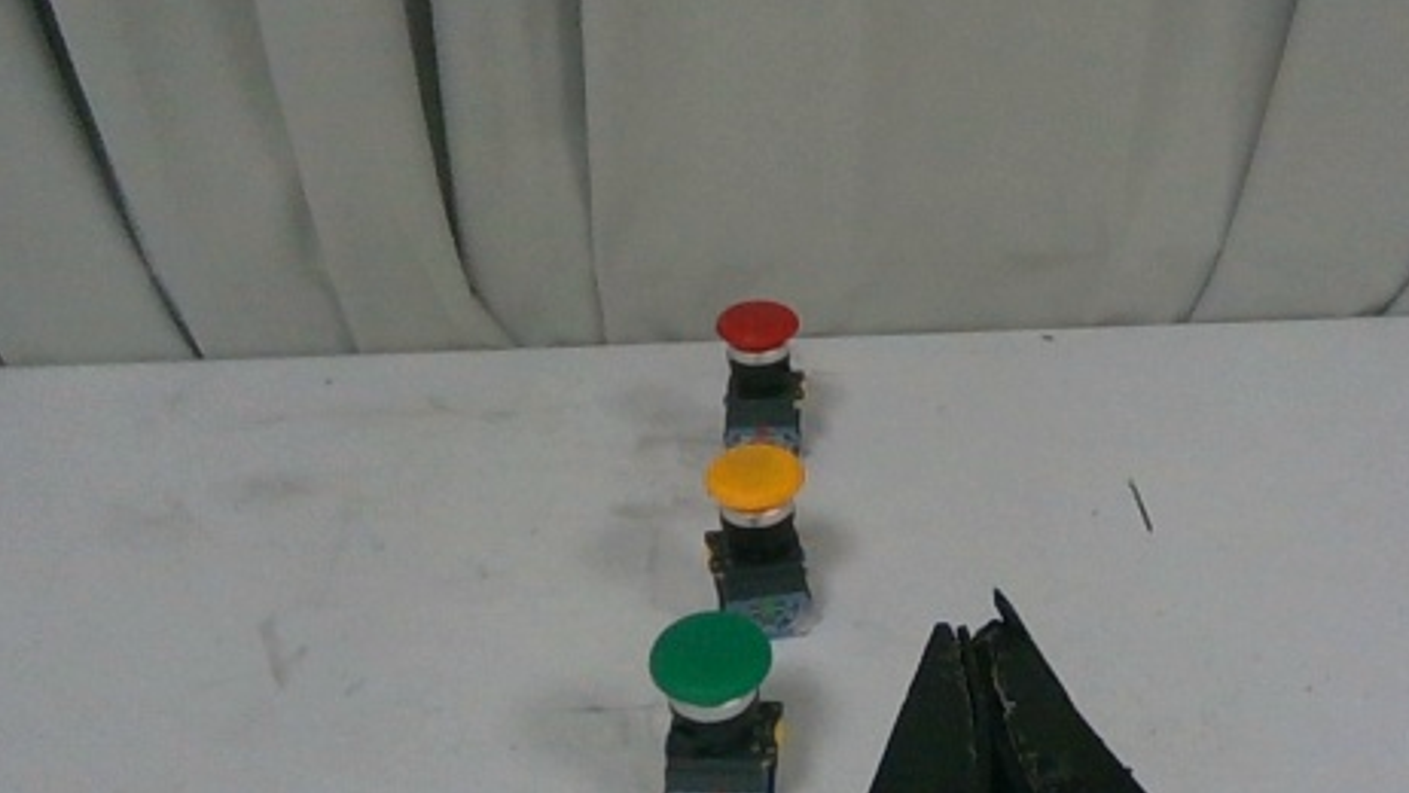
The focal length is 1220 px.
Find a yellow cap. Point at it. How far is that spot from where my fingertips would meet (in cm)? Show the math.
Where the fingertips would meet: pixel (921, 647), depth ≈ 10.0 cm
Yellow cap: pixel (751, 480), depth ≈ 45.2 cm
Ahead = object depth - fingertip depth = 45.2 - 10.0 = 35.2 cm
Right of the fingertips ≈ -3.6 cm
Down from the fingertips ≈ 1.7 cm
Distance = √(ahead² + right² + down²) = √(35.2² + (-3.6)² + 1.7²) = 35.4 cm
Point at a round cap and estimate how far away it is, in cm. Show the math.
Position in the image: (712, 657)
Opposite edges: (651, 658), (770, 658)
Size in pixels = 770 - 651 = 119 px
Physical size ≈ 3.7 cm
Depth = focal length · physical size / size in pixels = 1220 · 3.7 / 119 = 37.9 cm
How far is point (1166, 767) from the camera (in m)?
0.429
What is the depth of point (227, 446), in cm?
60.6
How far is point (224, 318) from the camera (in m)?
0.656
